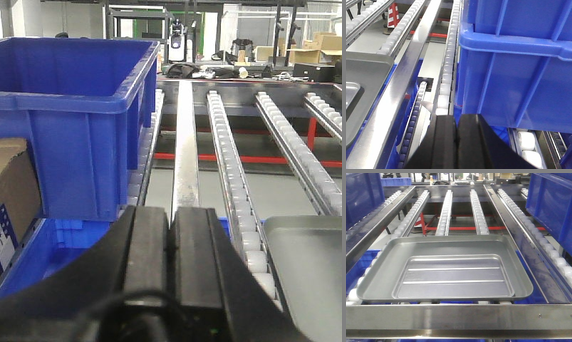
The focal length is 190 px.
measured depth of pixel (471, 43) (cm) = 21.7
estimated depth of pixel (558, 109) (cm) = 30.5
depth to the tray near (357, 78) (cm) = 39.7
depth reading for pixel (487, 165) (cm) = 7.2
estimated 3D distance, the tray near (357, 78) to pixel (379, 91) (cm) = 7.3
sensor-to-pixel (473, 138) distance (cm) = 9.0
